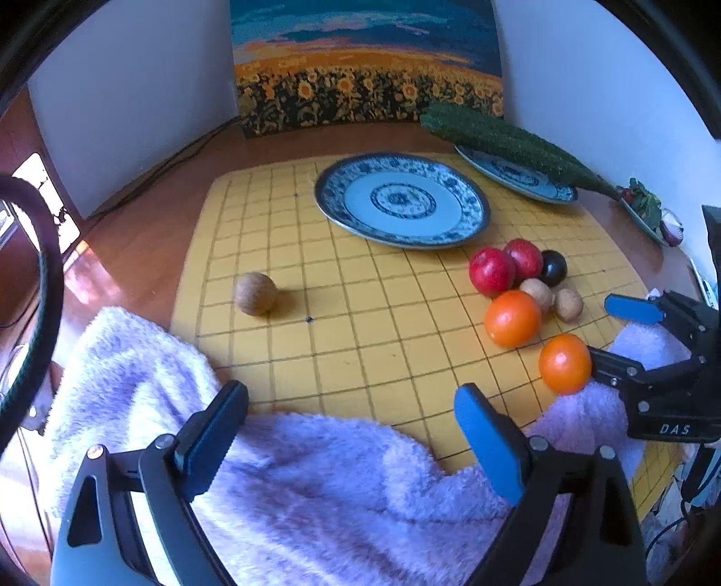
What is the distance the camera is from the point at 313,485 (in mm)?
99

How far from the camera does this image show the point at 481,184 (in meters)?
0.25

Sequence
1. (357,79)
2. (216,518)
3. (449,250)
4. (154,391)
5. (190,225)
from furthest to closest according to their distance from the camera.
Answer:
(357,79) → (190,225) → (449,250) → (154,391) → (216,518)

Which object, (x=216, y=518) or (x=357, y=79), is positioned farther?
(x=357, y=79)

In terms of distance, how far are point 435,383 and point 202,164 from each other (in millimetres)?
379

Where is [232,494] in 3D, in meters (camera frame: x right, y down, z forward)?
(-0.046, 0.074, 0.084)

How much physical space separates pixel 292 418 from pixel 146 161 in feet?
1.52

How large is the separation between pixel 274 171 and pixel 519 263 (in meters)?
0.25

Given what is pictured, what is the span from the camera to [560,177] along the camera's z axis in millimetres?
240

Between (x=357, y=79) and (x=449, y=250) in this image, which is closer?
(x=449, y=250)

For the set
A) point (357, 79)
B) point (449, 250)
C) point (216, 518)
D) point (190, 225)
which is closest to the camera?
point (216, 518)

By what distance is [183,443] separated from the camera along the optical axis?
0.06 m

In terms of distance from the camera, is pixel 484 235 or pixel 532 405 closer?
pixel 532 405

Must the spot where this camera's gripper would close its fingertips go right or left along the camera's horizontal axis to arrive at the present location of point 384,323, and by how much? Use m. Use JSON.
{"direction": "right", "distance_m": 0.020}

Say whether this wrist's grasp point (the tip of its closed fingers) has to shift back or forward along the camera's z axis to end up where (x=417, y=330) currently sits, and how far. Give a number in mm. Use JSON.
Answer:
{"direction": "forward", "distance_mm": 22}

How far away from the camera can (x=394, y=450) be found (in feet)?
0.35

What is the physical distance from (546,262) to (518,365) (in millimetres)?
80

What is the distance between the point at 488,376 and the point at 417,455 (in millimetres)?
63

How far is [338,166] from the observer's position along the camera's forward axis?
0.778 feet

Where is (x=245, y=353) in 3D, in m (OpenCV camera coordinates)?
(-0.057, 0.025, 0.144)

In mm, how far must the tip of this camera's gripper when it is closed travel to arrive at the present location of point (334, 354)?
19

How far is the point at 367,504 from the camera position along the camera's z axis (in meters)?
0.09

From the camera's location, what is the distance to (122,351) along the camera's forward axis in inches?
4.94

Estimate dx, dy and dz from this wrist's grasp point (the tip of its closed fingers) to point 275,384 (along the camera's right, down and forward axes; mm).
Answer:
(-38, 4, 4)

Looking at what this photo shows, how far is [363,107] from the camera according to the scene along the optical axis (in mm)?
354

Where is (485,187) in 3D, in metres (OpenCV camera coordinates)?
(0.146, -0.129, 0.251)

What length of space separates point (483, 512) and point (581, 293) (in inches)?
7.55
